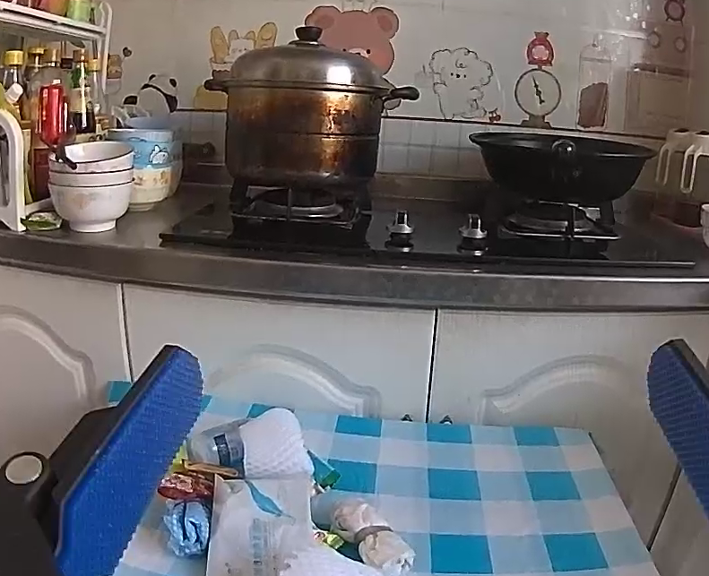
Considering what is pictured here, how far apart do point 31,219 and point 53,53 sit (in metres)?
0.301

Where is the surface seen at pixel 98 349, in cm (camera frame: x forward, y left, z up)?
(72.6, 36.5, -9.9)

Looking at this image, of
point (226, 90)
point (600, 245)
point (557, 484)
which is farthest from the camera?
point (226, 90)

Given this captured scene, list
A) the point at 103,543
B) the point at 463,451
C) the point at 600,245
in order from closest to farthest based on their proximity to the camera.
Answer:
the point at 103,543 < the point at 463,451 < the point at 600,245

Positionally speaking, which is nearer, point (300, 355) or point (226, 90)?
point (300, 355)

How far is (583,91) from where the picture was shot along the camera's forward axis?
1.064 meters

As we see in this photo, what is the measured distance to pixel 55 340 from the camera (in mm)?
728

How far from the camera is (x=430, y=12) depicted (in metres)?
1.034

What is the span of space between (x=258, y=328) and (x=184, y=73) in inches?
27.51

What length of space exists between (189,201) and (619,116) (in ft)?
3.003

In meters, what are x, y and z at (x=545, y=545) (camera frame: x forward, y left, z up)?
(0.485, -0.177, -0.263)

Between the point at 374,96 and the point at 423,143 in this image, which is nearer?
the point at 374,96

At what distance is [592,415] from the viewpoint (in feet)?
2.349

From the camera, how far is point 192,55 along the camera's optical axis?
1.091 metres

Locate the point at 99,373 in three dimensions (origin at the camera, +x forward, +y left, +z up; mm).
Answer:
(739, 371, -136)

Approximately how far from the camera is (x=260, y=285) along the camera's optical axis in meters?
0.653

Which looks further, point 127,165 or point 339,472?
point 127,165

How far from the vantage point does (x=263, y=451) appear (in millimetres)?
527

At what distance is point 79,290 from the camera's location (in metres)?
0.701

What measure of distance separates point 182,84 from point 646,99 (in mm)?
1041

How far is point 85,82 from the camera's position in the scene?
0.868 m

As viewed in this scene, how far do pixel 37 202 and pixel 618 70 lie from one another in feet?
3.801

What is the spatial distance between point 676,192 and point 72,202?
3.413 feet
